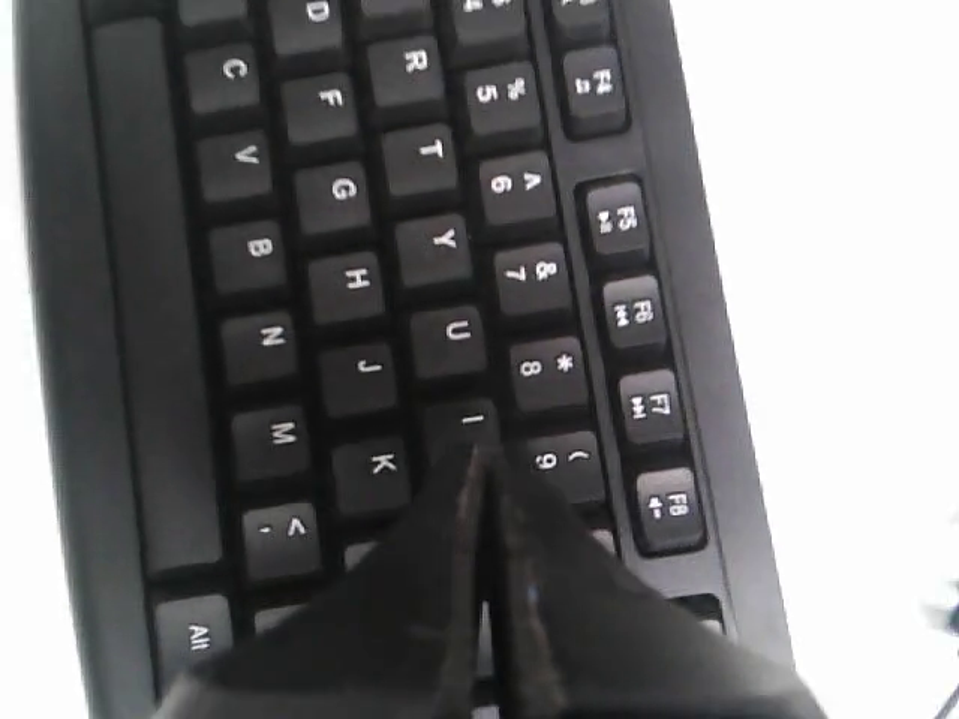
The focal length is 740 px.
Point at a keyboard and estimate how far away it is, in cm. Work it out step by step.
Location: (348, 238)
Opposite edges: (43, 361), (723, 304)
Apparent span = sqrt((723 - 43)**2 + (361 - 304)**2) = 682 px
Physical span ~ 14.1 cm
Distance = focal length * physical span / apparent span = 740 * 14.1 / 682 = 15.3 cm
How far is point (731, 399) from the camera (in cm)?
14.8
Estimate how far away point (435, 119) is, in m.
0.15
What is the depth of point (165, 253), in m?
0.15
